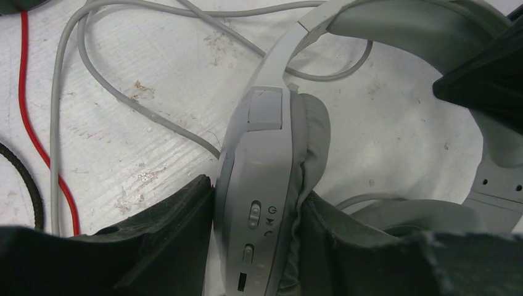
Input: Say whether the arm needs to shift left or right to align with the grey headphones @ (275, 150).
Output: Going by the photo, right.
